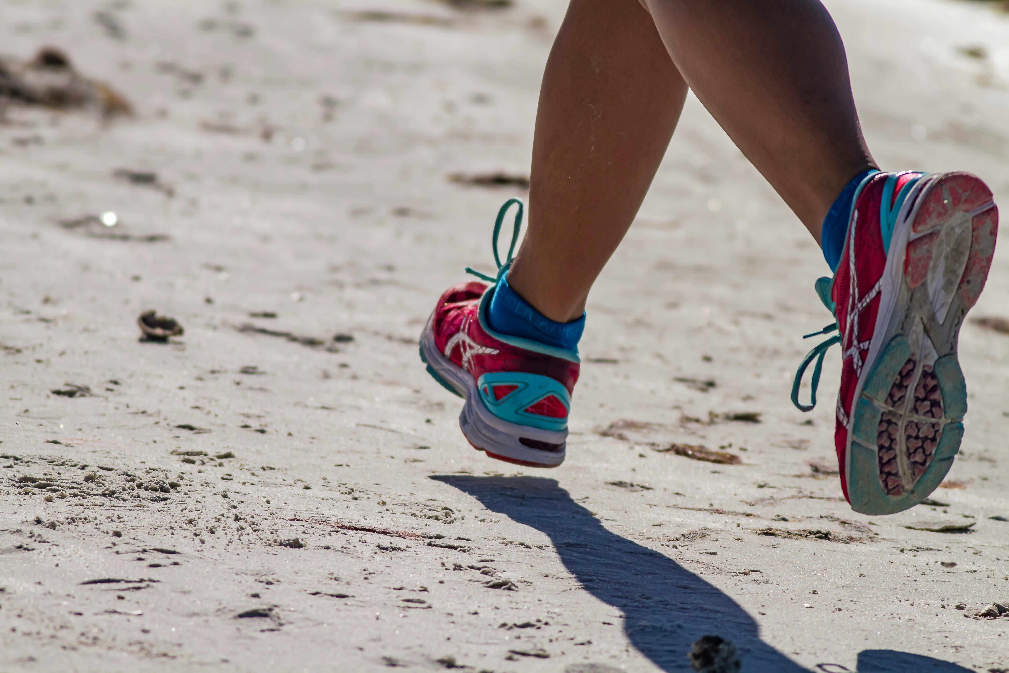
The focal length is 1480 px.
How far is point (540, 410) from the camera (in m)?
1.252
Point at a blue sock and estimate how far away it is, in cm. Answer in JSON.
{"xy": [839, 221], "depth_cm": 102.2}
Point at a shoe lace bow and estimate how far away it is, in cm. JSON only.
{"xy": [494, 242], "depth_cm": 145.5}
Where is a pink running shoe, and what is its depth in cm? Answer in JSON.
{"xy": [904, 332], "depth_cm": 100.0}
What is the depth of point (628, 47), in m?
1.218
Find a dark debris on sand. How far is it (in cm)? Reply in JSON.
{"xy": [701, 453], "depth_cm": 138.6}
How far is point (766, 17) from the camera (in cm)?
103.7
